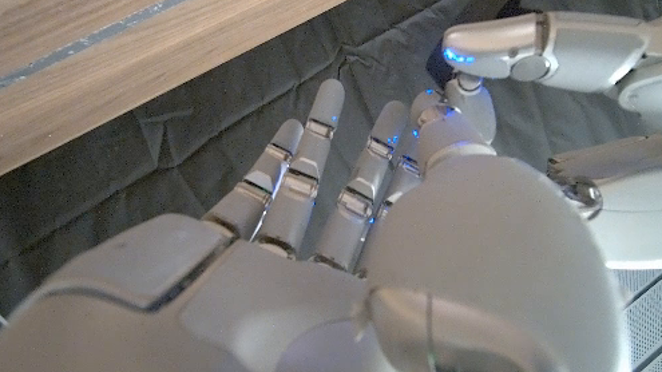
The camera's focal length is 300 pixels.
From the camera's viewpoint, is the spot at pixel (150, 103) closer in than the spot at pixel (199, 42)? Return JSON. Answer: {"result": false}
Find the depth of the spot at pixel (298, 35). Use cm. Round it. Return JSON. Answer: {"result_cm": 59}
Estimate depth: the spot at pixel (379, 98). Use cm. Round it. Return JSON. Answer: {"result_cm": 63}
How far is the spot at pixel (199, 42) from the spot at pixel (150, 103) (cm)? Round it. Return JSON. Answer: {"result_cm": 23}
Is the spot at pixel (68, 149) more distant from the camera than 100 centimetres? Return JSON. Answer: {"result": false}
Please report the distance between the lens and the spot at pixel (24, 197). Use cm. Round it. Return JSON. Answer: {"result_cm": 53}
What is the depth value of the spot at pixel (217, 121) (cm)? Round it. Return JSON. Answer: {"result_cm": 58}
